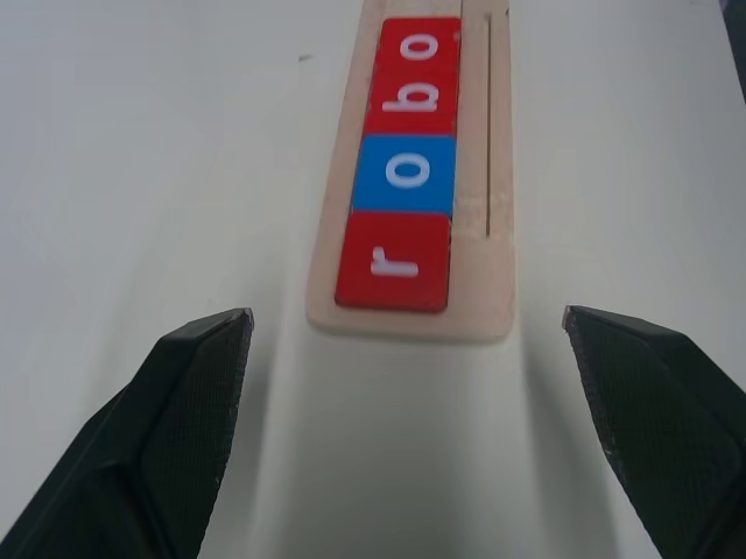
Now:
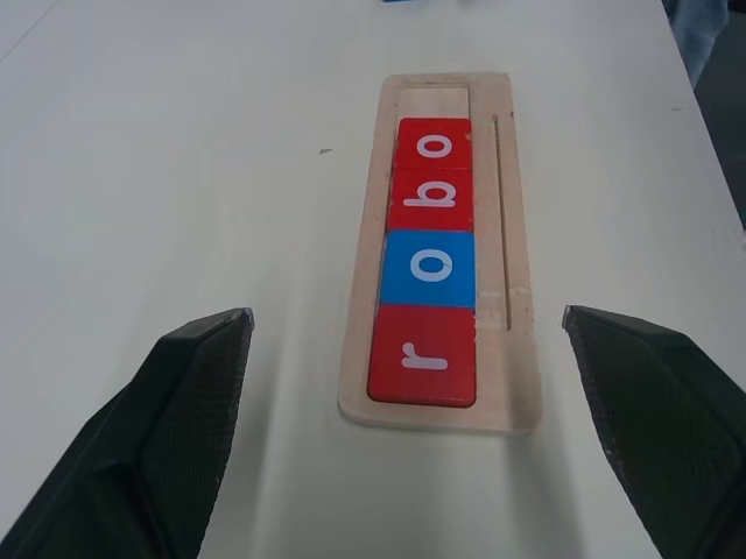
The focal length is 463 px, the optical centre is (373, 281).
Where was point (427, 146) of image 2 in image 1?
[411, 47]
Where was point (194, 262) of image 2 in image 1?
[165, 174]
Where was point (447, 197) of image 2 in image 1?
[429, 100]
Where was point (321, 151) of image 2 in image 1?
[300, 59]
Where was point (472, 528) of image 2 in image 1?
[437, 432]
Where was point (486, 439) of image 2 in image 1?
[457, 347]
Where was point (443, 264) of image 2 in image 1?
[420, 170]
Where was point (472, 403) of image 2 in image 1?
[443, 309]
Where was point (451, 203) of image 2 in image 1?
[433, 106]
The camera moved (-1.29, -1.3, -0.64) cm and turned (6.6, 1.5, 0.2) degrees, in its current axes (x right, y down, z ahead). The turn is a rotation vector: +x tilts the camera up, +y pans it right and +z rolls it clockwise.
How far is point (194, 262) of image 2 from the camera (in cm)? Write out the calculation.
In image 1: (165, 174)
Lens distortion: small
Corrected for the turn = (165, 174) rotated by (-6.6, -1.5, -0.2) degrees = (154, 229)
Parallax in x = 154 - 194 = -40 px
Pixels from centre = 154 - 373 = -219 px
Depth = (focal length * move right - pixels from centre * move ahead) / parallax = (463 * (-1.29) - (-219) * (-0.64)) / (-40) = (-597.27 - 140.16) / (-40) = -737.43 / (-40) = 18.4 cm
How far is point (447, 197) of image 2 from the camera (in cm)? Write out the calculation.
In image 1: (429, 100)
Lens distortion: small
Corrected for the turn = (429, 100) rotated by (-6.6, -1.5, -0.2) degrees = (414, 159)
Parallax in y = 159 - 197 = -38 px
Pixels from centre = 159 - 281 = -122 px
Depth = (focal length * move down - pixels from centre * move ahead) / parallax = (463 * (-1.3) - (-122) * (-0.64)) / (-38) = (-601.9 - 78.08) / (-38) = -679.98 / (-38) = 17.9 cm
